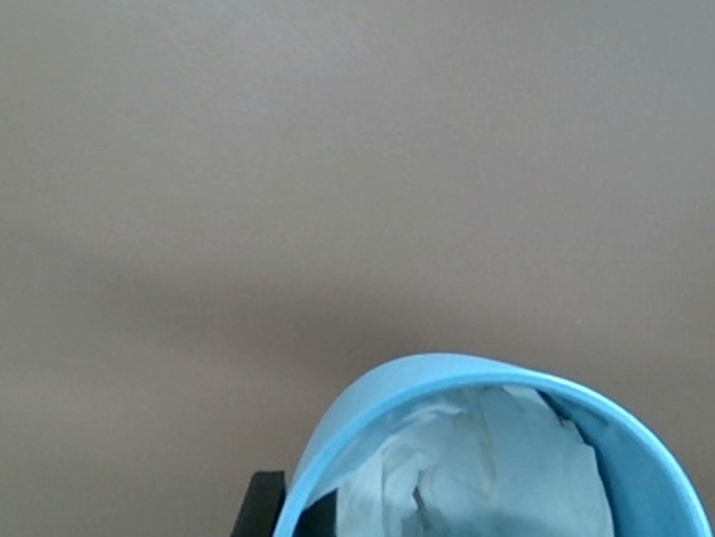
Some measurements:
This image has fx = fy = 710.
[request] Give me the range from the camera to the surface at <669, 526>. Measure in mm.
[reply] That's 149mm.
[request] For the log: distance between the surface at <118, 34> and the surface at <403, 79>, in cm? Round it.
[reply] Estimated: 14cm.
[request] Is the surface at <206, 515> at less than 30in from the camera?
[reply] Yes
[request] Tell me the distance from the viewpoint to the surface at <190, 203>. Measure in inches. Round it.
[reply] About 14in from the camera.
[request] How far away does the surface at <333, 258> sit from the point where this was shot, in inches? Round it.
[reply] Maybe 14in.
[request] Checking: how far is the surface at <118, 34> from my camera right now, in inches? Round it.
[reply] Looks like 13in.
